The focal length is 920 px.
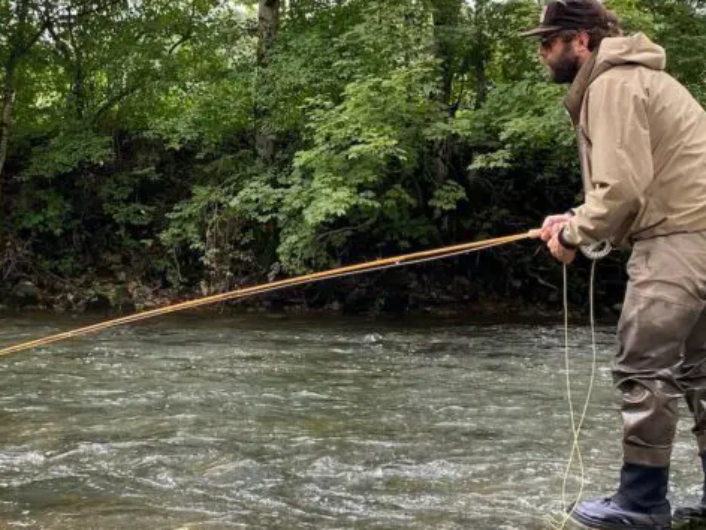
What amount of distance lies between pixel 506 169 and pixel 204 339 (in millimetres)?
5763

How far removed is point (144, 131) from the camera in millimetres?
14955

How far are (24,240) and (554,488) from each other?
38.4 feet

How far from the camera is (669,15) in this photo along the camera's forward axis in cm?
1239

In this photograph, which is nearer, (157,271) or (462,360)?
(462,360)

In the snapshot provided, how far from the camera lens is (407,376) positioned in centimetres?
836

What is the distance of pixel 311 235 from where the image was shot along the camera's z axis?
39.8 ft

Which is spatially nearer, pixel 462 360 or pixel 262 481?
pixel 262 481

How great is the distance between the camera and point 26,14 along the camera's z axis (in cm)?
1364

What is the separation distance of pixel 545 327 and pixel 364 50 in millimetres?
4453

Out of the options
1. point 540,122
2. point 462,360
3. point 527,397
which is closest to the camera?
point 527,397

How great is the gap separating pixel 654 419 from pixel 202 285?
431 inches

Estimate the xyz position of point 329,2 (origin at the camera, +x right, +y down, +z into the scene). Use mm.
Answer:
(-364, -3977, 13781)

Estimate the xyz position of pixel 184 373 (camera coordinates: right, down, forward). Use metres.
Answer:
(-1.54, 0.98, 8.33)

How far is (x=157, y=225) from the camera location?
15065 mm

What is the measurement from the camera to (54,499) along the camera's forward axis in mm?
4549

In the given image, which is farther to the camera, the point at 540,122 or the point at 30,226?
the point at 30,226

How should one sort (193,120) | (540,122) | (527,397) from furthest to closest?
(193,120)
(540,122)
(527,397)

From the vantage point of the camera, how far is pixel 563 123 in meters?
11.3

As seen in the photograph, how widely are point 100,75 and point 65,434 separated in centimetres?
965

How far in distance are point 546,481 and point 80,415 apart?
10.8ft

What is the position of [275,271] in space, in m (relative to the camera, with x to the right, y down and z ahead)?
(-1.14, 0.09, 13.42)

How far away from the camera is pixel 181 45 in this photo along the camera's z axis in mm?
14239
